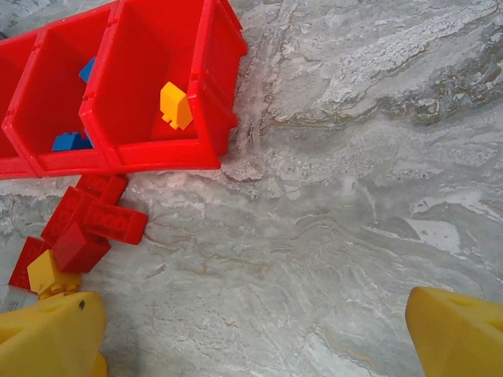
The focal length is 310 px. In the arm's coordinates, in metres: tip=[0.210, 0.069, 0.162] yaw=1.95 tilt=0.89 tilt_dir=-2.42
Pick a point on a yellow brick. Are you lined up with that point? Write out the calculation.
Yellow brick: at (175, 107)
Going straight down, the gripper lands at: (335, 306)
Offset right in the image ≈ -0.129 m
Offset up in the image ≈ 0.189 m
Image right, in the arm's axes = (cos(yaw), sin(yaw)) = (cos(1.95), sin(1.95)) = (-0.370, 0.929)
Image up, in the arm's axes = (-sin(yaw), cos(yaw)) = (-0.929, -0.370)
Move = offset right * image right + offset up * image up = -0.129 * (-0.370, 0.929) + 0.189 * (-0.929, -0.370) = (-0.128, -0.190) m
New position = tip + move = (0.210, 0.069) + (-0.128, -0.190) = (0.082, -0.121) m
Length of the move = sqrt((-0.128)^2 + (-0.190)^2) = 0.229 m
Lined up (within 0.02 m)? 0.229 >= 0.02, so no
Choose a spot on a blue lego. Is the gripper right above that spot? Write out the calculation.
Blue lego: at (67, 141)
Going straight down, the gripper lands at: (335, 306)
Offset right in the image ≈ -0.275 m
Offset up in the image ≈ 0.183 m
Image right, in the arm's axes = (cos(yaw), sin(yaw)) = (cos(1.95), sin(1.95)) = (-0.370, 0.929)
Image up, in the arm's axes = (-sin(yaw), cos(yaw)) = (-0.929, -0.370)
Move = offset right * image right + offset up * image up = -0.275 * (-0.370, 0.929) + 0.183 * (-0.929, -0.370) = (-0.068, -0.323) m
New position = tip + move = (0.210, 0.069) + (-0.068, -0.323) = (0.142, -0.254) m
Length of the move = sqrt((-0.068)^2 + (-0.323)^2) = 0.330 m
Lined up (within 0.02 m)? 0.330 >= 0.02, so no
